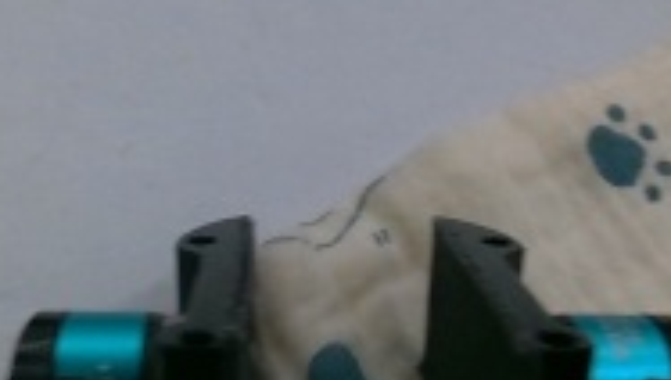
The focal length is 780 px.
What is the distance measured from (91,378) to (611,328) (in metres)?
0.052

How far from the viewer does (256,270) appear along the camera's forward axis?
0.099 metres

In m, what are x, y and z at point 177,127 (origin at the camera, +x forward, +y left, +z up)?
(0.132, 0.027, 0.011)

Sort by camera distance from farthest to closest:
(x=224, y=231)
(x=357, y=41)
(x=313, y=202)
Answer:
1. (x=357, y=41)
2. (x=313, y=202)
3. (x=224, y=231)

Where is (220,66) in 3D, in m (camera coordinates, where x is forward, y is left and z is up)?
(0.141, 0.021, 0.022)

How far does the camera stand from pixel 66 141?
0.129 metres

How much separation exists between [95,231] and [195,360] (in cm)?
5.8

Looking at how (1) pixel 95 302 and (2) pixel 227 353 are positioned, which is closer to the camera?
(2) pixel 227 353

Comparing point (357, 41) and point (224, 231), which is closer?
point (224, 231)

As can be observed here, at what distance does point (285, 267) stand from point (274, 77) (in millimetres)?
51

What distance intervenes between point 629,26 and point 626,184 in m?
0.037

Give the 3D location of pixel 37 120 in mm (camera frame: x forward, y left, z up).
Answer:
(131, 51, 12)

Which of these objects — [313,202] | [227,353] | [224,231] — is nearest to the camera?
[227,353]

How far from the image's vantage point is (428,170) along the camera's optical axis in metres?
0.125

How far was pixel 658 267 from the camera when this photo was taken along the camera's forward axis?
0.396ft

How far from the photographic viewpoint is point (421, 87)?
5.56 inches

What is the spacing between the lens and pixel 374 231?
10.6 centimetres

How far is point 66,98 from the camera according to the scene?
0.134 meters

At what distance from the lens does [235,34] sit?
14.6 cm

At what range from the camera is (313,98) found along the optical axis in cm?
13.8

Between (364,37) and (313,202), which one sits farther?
(364,37)

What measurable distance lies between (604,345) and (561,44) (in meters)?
0.085

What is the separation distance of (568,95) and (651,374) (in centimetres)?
7.6
